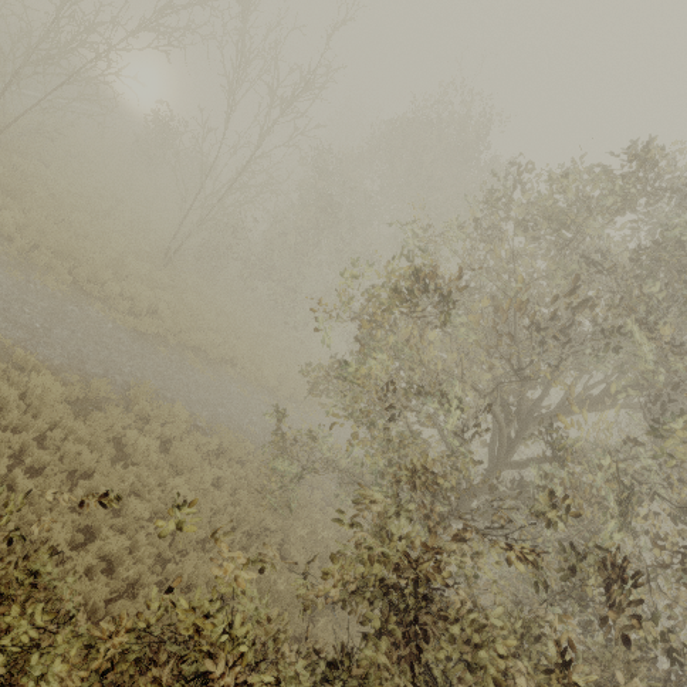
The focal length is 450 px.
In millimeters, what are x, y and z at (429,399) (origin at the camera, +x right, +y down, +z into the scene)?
(1207, 797, 6544)

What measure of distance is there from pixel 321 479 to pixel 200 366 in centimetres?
557

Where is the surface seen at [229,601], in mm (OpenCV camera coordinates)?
(-2295, 5123, 8945)

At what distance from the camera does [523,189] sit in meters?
8.74

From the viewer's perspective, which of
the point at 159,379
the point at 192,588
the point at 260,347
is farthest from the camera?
the point at 260,347

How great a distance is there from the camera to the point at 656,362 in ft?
19.8

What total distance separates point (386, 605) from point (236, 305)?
1731 cm

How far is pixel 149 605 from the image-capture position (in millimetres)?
3236

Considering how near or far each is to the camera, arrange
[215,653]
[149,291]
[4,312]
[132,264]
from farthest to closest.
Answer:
1. [132,264]
2. [149,291]
3. [4,312]
4. [215,653]

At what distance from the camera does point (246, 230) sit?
21.0 metres

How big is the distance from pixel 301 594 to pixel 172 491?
5797 mm

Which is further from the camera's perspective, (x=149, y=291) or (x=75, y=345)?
(x=149, y=291)

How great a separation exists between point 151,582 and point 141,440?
9.33 feet

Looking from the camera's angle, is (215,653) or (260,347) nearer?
(215,653)

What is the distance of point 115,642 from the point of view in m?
3.15

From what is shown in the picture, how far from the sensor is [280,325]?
23790 millimetres

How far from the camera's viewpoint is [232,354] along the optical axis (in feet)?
54.6

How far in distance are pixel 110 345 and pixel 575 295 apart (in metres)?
10.9

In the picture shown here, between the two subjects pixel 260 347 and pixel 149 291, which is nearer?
pixel 149 291

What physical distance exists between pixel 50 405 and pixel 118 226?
1051 cm

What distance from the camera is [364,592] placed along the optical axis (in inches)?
190

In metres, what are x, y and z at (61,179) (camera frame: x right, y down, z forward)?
(-10.27, -5.96, 16.04)
